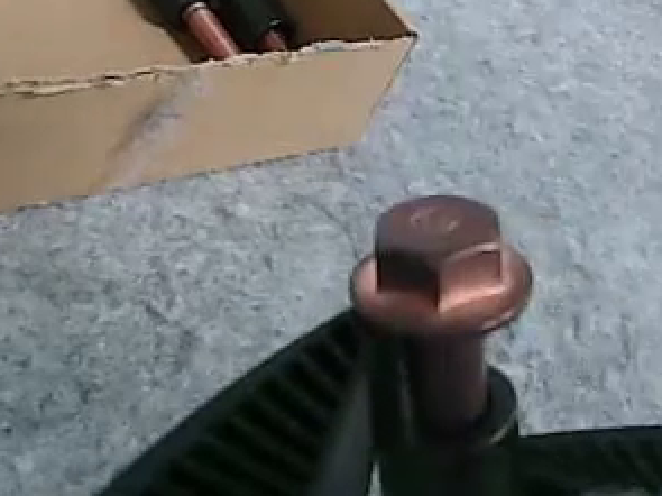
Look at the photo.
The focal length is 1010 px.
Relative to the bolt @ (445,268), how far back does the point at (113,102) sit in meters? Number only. 0.149
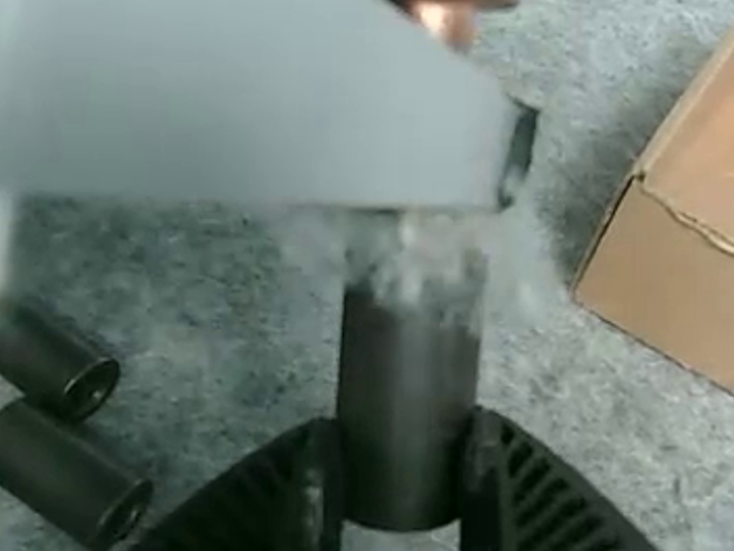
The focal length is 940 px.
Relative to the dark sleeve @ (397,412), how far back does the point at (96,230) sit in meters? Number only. 0.137
